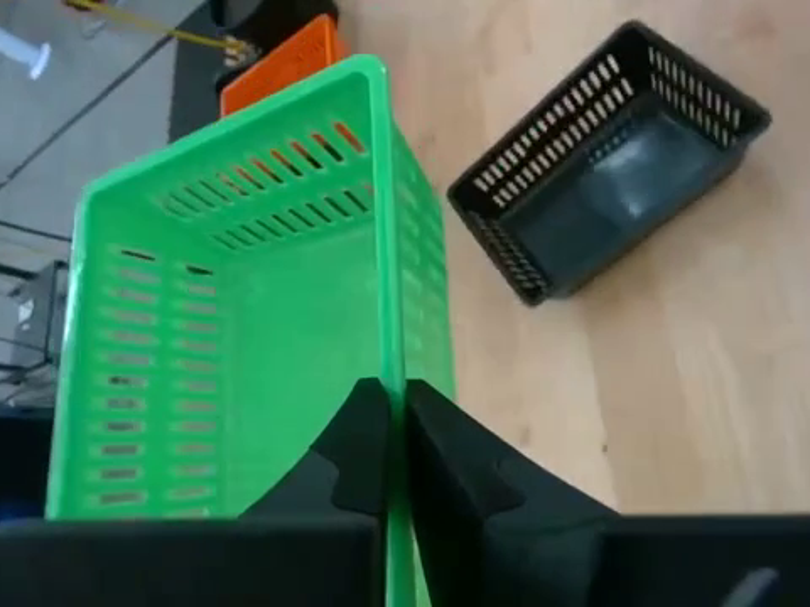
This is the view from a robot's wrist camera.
Input: Width of the black basket at (x=642, y=132) please. Use mm.
Output: 109 mm
Input: Need the closer of the orange basket at (x=311, y=49) and the black basket at (x=642, y=132) to the camera.
Output: the black basket
Input: Please tell me the depth of the green basket at (x=259, y=292) as seen from the camera. Use mm.
Output: 200 mm
